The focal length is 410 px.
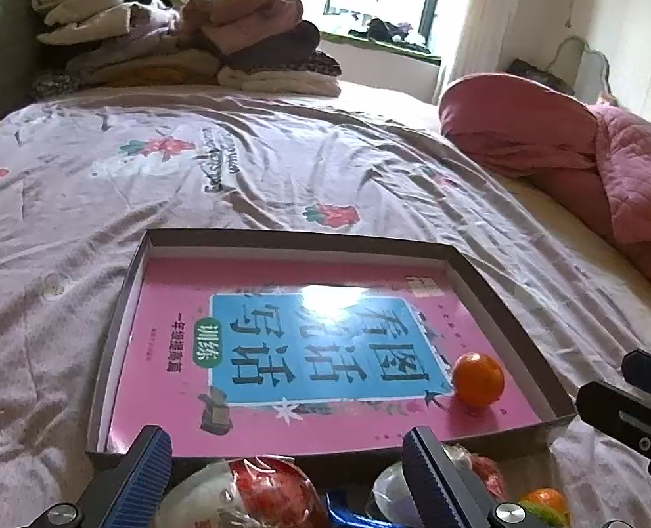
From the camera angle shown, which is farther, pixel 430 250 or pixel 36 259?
pixel 430 250

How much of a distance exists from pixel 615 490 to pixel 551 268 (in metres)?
0.338

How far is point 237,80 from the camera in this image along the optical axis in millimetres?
1111

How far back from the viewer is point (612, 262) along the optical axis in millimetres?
610

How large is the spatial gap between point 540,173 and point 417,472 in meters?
0.894

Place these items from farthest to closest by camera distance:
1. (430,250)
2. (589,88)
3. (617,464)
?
(589,88), (430,250), (617,464)

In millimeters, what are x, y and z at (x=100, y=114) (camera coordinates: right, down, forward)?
(-432, -315, 678)

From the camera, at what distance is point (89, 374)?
0.222m

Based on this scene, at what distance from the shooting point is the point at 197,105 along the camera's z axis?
797 millimetres

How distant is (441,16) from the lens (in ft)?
9.777

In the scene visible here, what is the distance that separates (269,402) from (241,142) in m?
0.499

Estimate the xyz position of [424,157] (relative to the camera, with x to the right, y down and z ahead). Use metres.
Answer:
(0.190, -0.209, 0.749)

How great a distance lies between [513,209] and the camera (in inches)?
23.53

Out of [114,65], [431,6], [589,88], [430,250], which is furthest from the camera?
[431,6]

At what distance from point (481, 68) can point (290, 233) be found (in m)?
2.999

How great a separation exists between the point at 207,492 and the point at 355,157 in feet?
1.932

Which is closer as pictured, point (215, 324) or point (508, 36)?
point (215, 324)

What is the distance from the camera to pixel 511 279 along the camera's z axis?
0.424 metres

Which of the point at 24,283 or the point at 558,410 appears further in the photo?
the point at 24,283

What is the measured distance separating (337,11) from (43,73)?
277.7 cm

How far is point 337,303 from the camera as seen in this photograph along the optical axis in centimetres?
33.4

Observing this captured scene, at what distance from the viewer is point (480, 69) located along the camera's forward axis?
8.759 ft

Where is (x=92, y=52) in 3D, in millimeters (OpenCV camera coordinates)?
(-683, -686, 976)
